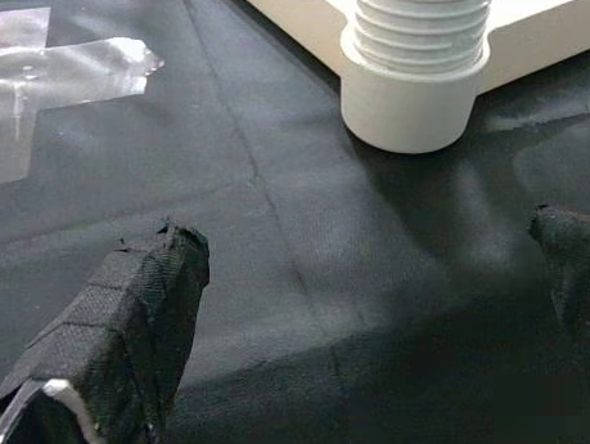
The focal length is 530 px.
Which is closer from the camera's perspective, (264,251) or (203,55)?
(264,251)

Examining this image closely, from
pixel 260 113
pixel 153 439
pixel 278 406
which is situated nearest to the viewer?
pixel 153 439

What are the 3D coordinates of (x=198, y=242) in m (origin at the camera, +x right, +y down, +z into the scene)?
(-0.018, 0.004, 0.099)

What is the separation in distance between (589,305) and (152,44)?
232mm

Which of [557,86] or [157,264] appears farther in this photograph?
[557,86]

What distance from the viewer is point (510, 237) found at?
0.547ft

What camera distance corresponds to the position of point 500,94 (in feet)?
0.723

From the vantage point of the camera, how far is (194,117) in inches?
8.50

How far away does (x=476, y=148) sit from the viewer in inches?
7.74

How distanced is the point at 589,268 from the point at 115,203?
150 millimetres

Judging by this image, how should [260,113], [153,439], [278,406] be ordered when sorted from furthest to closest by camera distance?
[260,113] > [278,406] > [153,439]

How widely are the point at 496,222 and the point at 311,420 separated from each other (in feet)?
0.284

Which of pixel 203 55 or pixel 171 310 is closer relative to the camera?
pixel 171 310

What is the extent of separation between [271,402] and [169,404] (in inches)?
2.36

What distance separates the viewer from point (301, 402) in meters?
0.143

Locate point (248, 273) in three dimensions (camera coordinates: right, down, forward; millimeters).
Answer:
(-14, 15, 162)

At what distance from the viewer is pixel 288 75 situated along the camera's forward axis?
0.237 metres

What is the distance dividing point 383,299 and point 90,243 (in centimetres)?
9.4

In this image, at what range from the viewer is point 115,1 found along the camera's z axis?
0.948ft

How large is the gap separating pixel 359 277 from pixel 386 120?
63 mm

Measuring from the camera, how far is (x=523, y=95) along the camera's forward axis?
220 mm

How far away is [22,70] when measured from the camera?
241 millimetres

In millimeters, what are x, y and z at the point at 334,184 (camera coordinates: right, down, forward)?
(14, -13, 186)
